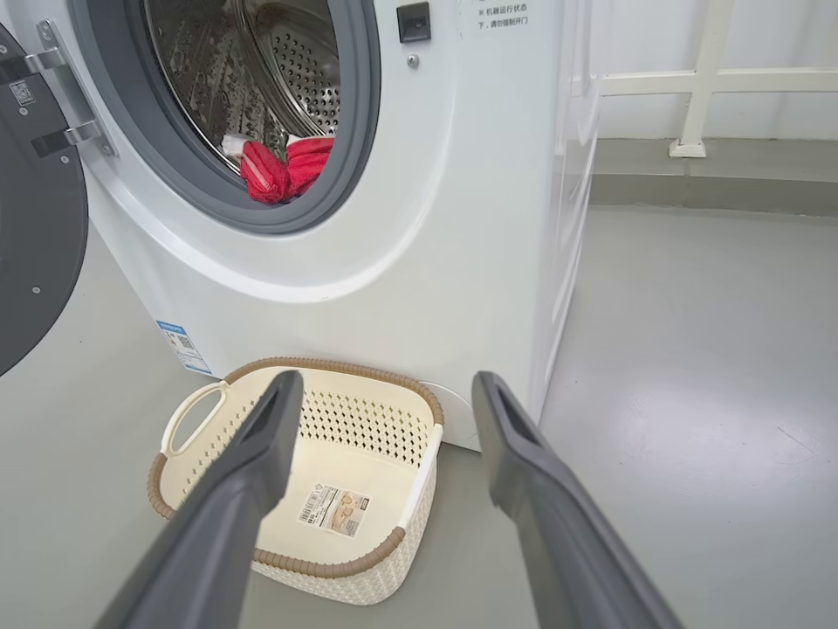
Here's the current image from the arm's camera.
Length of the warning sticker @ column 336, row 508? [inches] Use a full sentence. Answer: The real-world length of the warning sticker @ column 336, row 508 comes to approximately 3 inches.
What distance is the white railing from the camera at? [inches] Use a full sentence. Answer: The white railing lies at roughly 32 inches from the camera.
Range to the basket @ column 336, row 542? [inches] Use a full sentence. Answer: From the lens, the basket @ column 336, row 542 is about 18 inches away.
